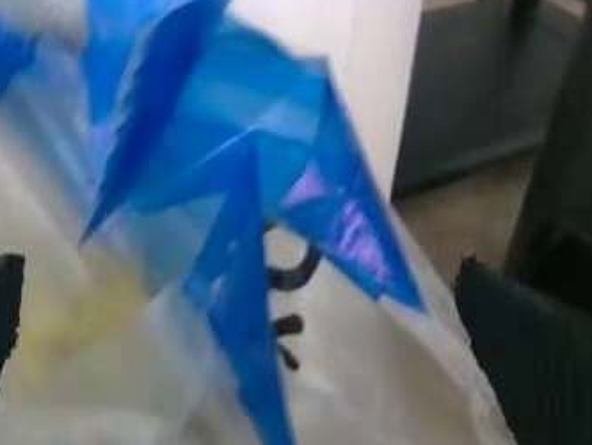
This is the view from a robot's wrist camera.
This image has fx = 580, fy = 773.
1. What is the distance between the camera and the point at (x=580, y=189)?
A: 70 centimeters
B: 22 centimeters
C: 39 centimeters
A
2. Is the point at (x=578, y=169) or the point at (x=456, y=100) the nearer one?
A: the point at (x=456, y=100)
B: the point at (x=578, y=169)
B
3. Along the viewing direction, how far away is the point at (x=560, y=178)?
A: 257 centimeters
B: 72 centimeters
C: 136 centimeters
B
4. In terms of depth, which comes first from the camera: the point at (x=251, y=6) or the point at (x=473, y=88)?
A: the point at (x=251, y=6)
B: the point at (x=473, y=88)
A
